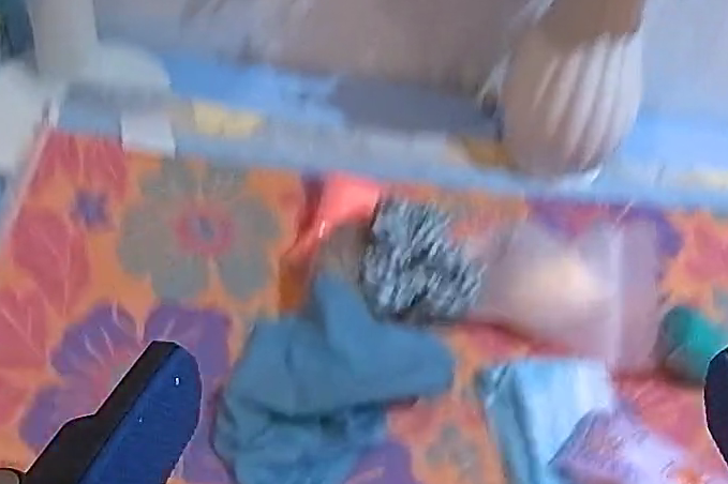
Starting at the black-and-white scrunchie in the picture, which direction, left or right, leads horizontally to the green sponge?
Right.
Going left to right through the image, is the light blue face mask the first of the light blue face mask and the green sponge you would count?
Yes.
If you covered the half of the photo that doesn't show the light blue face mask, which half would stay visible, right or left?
Right.
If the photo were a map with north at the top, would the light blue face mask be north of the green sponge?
No.
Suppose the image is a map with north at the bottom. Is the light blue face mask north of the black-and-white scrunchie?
Yes.
